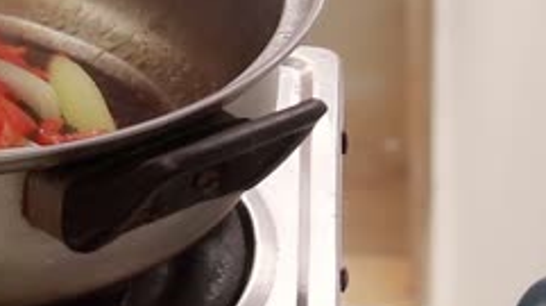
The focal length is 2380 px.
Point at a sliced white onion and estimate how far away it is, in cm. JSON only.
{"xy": [5, 75], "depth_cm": 92.3}
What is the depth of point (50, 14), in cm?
99.0
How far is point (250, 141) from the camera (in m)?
0.721
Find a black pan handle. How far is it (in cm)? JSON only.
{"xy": [164, 175], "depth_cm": 70.5}
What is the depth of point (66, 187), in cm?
69.3
